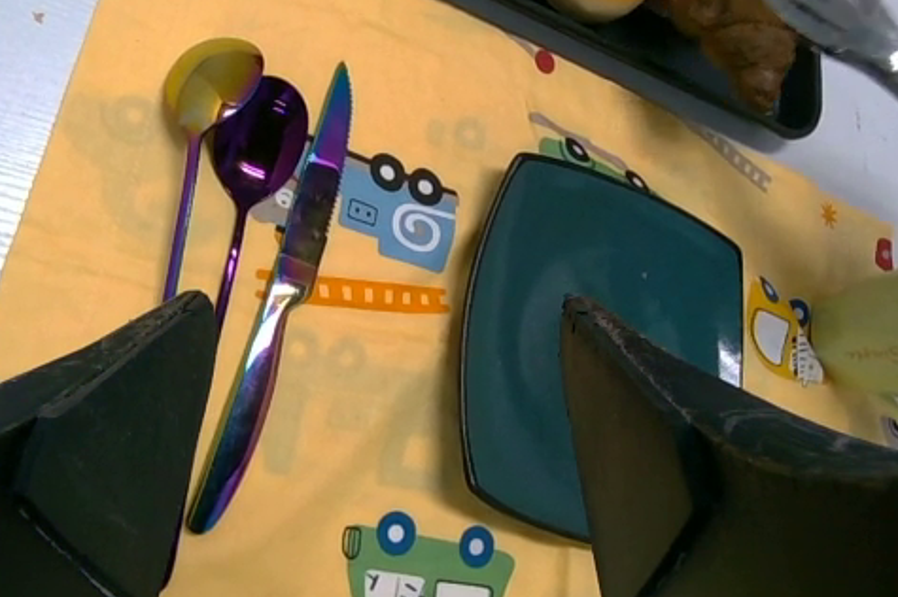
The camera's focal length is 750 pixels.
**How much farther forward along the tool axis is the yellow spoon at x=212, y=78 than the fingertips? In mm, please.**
roughly 167 mm

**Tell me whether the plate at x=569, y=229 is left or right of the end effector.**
right

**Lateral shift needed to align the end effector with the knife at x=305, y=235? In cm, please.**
left by 4.3 cm

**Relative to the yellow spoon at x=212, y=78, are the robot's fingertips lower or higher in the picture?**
lower

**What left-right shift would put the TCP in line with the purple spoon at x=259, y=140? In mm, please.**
left by 59 mm

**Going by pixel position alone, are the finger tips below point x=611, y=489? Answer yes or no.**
no

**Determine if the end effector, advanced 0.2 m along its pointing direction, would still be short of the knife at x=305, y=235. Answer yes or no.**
no

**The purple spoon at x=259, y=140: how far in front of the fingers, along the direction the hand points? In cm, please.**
roughly 14.5 cm

